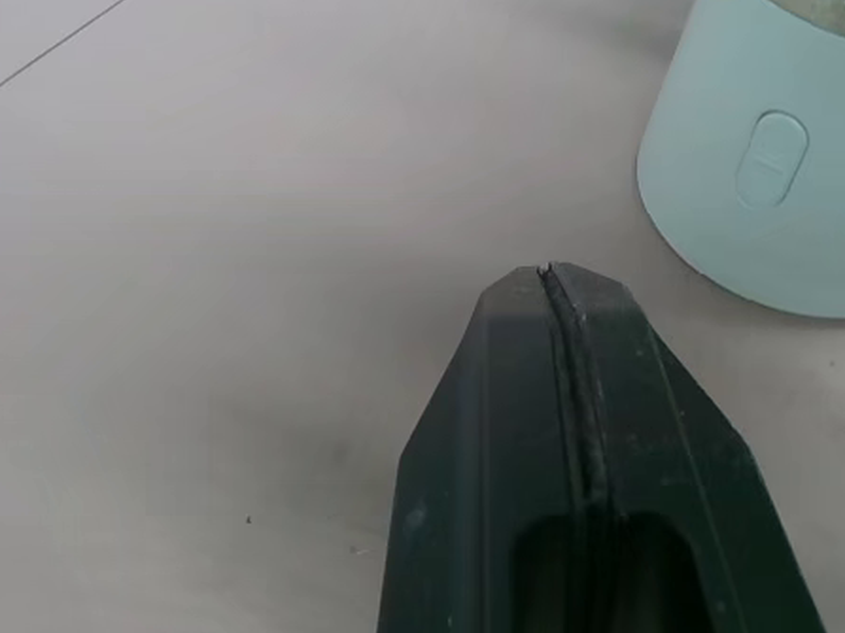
What would you say the width of the oval button at column 774, row 155 is (millimeters)? Tell me briefly. -> About 10 millimeters, judging by the image.
